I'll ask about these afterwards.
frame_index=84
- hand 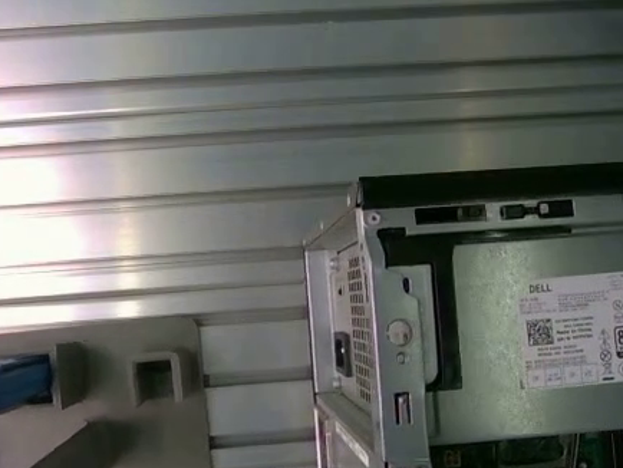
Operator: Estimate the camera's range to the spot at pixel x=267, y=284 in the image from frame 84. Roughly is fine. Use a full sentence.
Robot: The camera is separated from the spot at pixel x=267, y=284 in the image from frame 84 by 15 inches.
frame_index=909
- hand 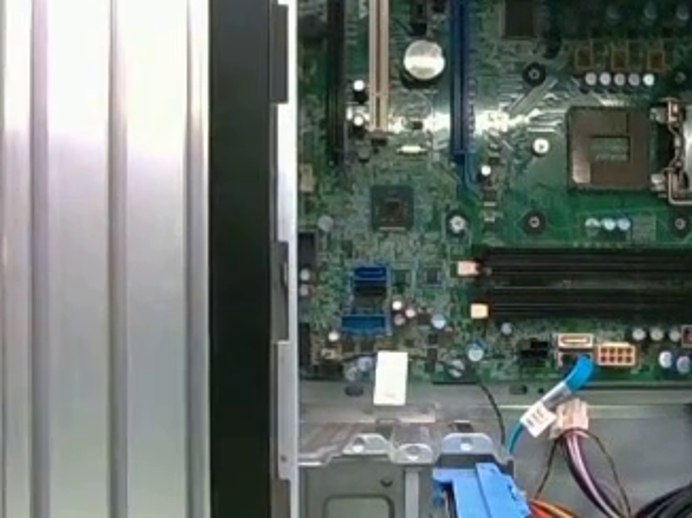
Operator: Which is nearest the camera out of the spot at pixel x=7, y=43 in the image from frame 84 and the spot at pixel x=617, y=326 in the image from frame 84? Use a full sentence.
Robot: Measured from the camera, the closer of the spot at pixel x=7, y=43 in the image from frame 84 and the spot at pixel x=617, y=326 in the image from frame 84 is the spot at pixel x=617, y=326 in the image from frame 84.
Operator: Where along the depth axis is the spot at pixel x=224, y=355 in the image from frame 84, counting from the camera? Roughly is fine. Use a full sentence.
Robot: Measured from the camera, the spot at pixel x=224, y=355 in the image from frame 84 is 14 inches away.
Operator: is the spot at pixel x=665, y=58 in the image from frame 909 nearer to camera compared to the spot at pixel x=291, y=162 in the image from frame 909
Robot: no
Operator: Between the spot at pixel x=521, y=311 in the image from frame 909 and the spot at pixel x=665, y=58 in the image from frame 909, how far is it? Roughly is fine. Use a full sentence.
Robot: The real-world distance between the spot at pixel x=665, y=58 in the image from frame 909 and the spot at pixel x=521, y=311 in the image from frame 909 is approximately 6 inches.
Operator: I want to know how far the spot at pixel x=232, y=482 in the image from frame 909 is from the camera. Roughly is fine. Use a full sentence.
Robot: Measured from the camera, the spot at pixel x=232, y=482 in the image from frame 909 is 10 inches away.
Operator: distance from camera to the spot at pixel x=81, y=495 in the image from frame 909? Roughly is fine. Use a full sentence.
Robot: The estimated depth of the spot at pixel x=81, y=495 in the image from frame 909 from the camera is 17 inches.
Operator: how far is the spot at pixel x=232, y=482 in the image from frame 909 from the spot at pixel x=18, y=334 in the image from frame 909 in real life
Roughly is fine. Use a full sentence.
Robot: The spot at pixel x=18, y=334 in the image from frame 909 and the spot at pixel x=232, y=482 in the image from frame 909 sit about 9 inches from each other.
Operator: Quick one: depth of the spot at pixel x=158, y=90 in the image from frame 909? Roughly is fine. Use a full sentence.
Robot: The image puts the spot at pixel x=158, y=90 in the image from frame 909 at a depth of 18 inches.
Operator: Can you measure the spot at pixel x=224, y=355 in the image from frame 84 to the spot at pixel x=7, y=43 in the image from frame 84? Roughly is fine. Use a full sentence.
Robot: As the crow flies, the spot at pixel x=224, y=355 in the image from frame 84 to the spot at pixel x=7, y=43 in the image from frame 84 is 10 inches.
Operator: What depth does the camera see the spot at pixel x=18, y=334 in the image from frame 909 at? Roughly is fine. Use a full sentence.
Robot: The range from the camera to the spot at pixel x=18, y=334 in the image from frame 909 is 18 inches.
